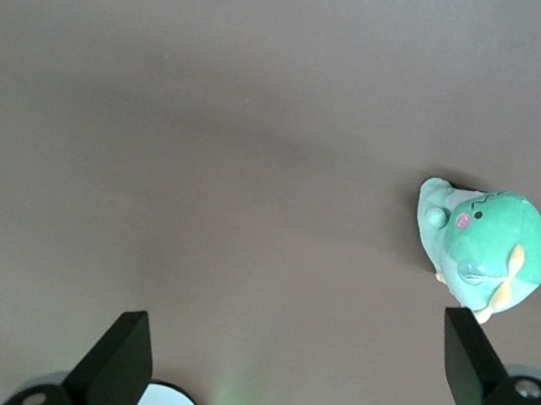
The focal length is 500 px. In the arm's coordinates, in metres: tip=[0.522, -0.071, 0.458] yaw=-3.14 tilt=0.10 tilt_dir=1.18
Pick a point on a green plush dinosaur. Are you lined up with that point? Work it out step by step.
Green plush dinosaur: pixel (488, 246)
Where the gripper would land: (332, 107)
Gap right in the image ≈ 0.151 m
Gap up in the image ≈ -0.107 m
Image right, in the arm's axes = (cos(yaw), sin(yaw)) = (cos(-3.14), sin(-3.14)) = (-1.000, -0.002)
Image up, in the arm's axes = (-sin(yaw), cos(yaw)) = (0.002, -1.000)
Move = gap right * image right + gap up * image up = 0.151 * (-1.000, -0.002) + (-0.107) * (0.002, -1.000) = (-0.151, 0.107) m
Target = tip + move = (0.522, -0.071) + (-0.151, 0.107) = (0.371, 0.036) m
Distance to move = sqrt((-0.151)^2 + 0.107^2) = 0.185 m
Lined up (within 0.02 m)? 0.185 >= 0.02, so no
